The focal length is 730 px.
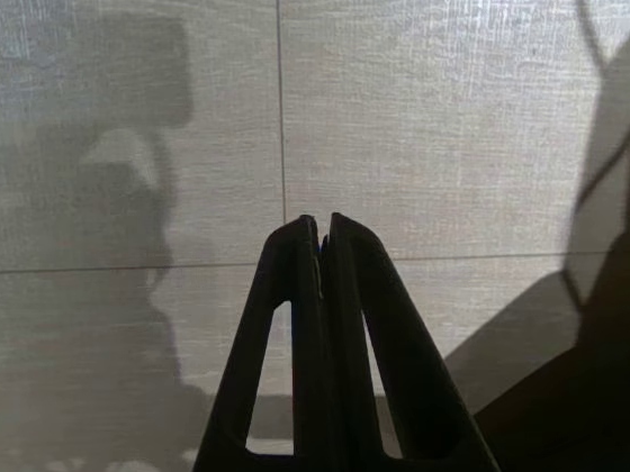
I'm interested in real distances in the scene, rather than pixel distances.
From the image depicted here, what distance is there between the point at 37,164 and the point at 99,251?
0.214ft

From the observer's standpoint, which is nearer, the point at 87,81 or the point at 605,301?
the point at 87,81

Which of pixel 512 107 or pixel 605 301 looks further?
pixel 605 301

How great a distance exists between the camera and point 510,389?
0.507 meters

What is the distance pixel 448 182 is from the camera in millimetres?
451

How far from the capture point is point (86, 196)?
442mm

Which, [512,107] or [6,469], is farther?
[6,469]

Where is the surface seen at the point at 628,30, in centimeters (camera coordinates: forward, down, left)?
(42.4, -11.3, -17.2)

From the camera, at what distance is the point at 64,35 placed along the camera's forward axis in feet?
1.338

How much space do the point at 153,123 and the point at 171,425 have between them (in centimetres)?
21.6

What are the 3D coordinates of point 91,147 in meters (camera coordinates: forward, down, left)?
(0.431, -0.053, 0.134)

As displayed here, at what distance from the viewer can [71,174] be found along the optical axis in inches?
17.21

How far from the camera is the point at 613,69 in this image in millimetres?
431

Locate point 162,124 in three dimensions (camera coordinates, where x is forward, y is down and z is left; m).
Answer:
(0.429, -0.066, 0.090)

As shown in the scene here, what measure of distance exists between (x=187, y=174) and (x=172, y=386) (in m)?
0.152

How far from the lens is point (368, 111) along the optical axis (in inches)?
17.02

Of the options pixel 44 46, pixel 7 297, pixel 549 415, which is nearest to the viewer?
pixel 44 46

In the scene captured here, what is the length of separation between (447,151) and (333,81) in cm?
8.0

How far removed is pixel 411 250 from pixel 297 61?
0.448ft

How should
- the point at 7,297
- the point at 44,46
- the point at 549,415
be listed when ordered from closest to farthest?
the point at 44,46 < the point at 7,297 < the point at 549,415

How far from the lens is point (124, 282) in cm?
46.4

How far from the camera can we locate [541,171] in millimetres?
451

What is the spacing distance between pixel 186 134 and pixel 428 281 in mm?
178
